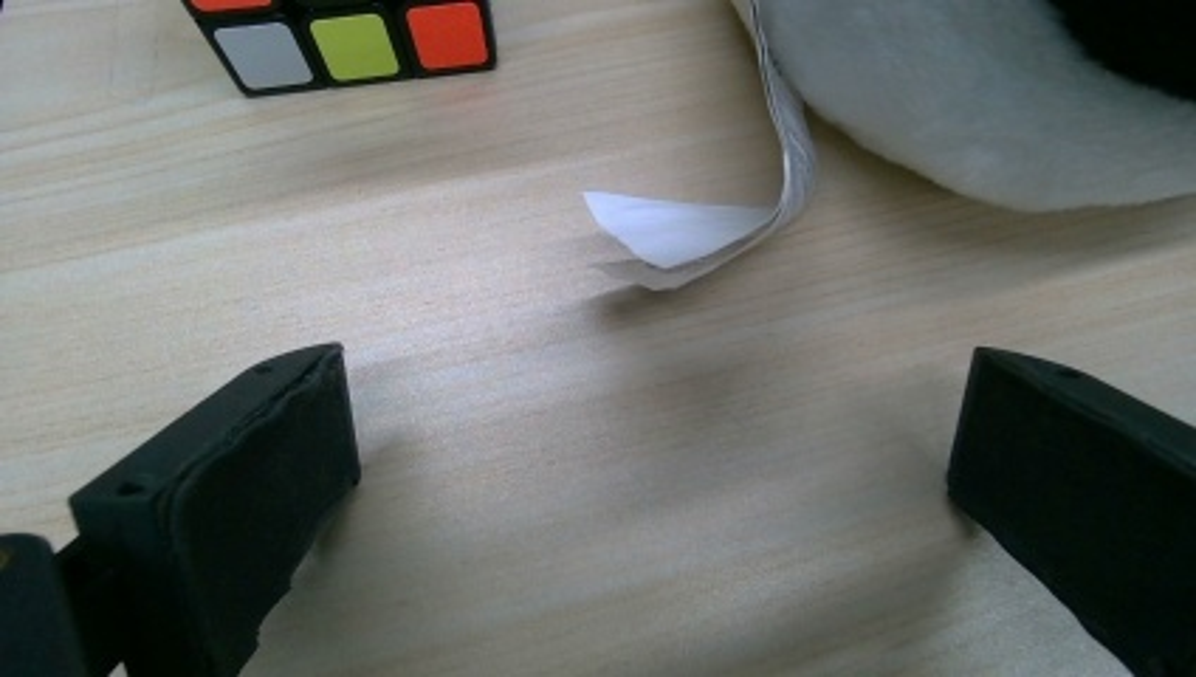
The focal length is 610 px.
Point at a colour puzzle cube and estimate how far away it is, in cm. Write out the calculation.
Location: (291, 46)
Opposite edges: (212, 47), (492, 47)
Span in pixels = 492 - 212 = 280 px
True span ≈ 5.5 cm
Depth = focal length · true span / span in pixels = 610 · 5.5 / 280 = 12.0 cm
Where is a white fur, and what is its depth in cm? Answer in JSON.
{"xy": [957, 83], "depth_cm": 8.1}
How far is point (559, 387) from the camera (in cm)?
10.4
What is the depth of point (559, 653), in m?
0.09
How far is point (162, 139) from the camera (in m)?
0.13
